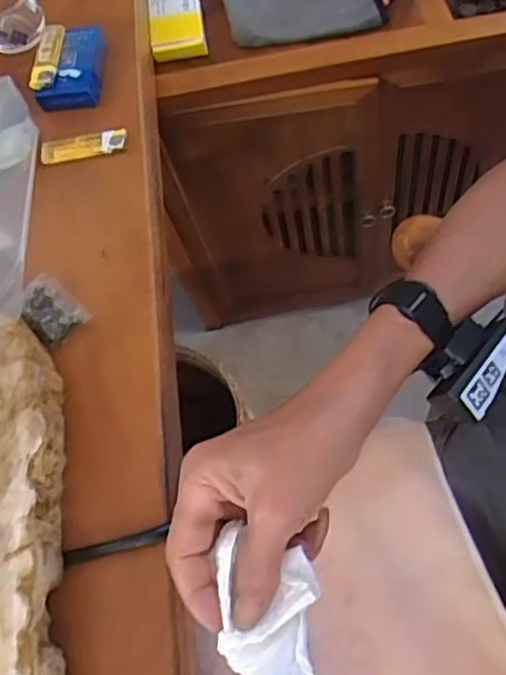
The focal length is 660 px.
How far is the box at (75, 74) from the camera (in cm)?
65.3
